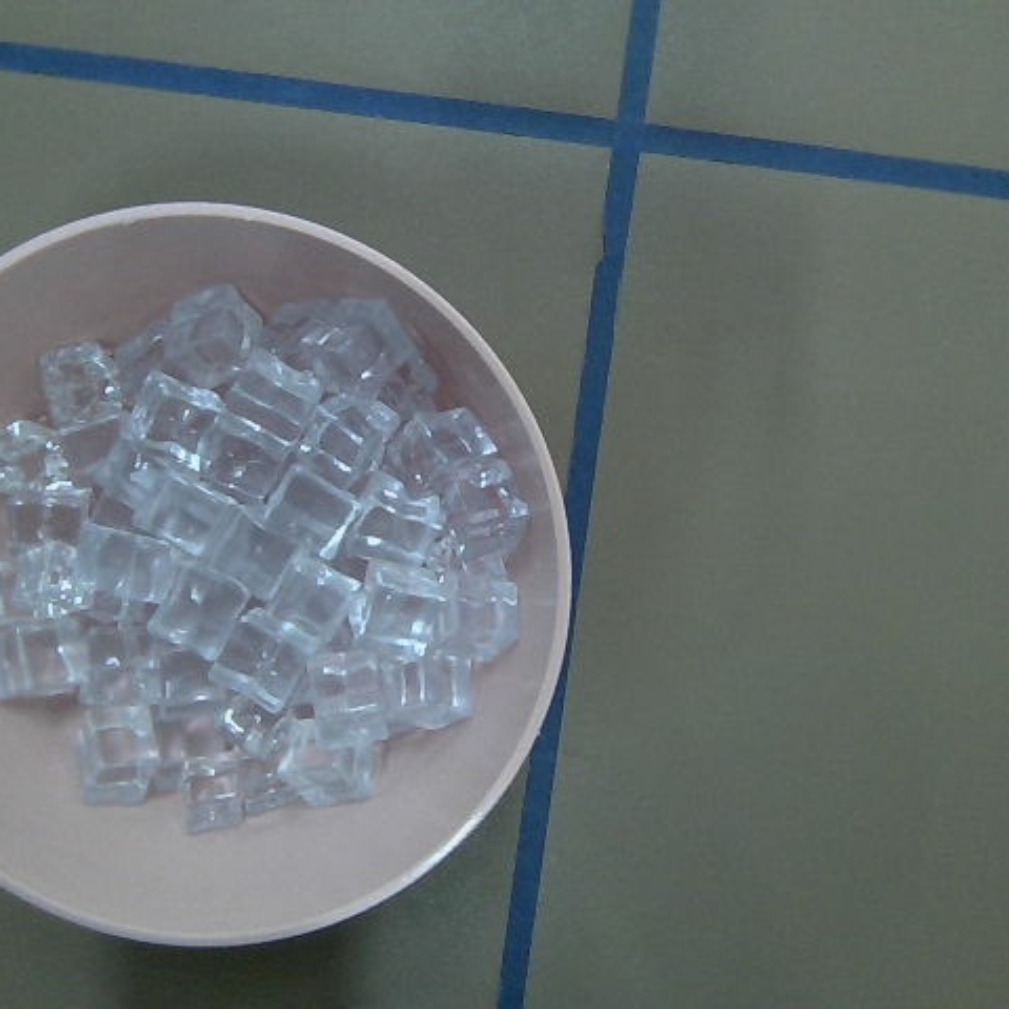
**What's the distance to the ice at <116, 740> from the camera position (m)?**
Around 0.314 m

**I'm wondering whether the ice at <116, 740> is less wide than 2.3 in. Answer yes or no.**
Yes

